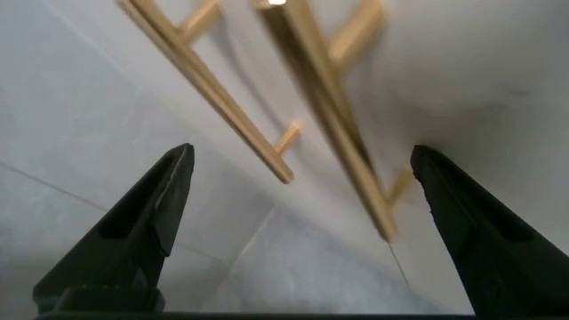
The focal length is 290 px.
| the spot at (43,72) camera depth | 385 mm |
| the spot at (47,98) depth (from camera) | 399 mm |
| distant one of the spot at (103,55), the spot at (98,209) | The spot at (98,209) |
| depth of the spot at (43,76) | 387 mm |
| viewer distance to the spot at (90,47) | 407 mm |
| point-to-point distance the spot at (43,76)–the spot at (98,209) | 234 mm |
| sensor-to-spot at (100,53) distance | 418 mm |
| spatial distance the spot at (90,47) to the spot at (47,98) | 91 mm |
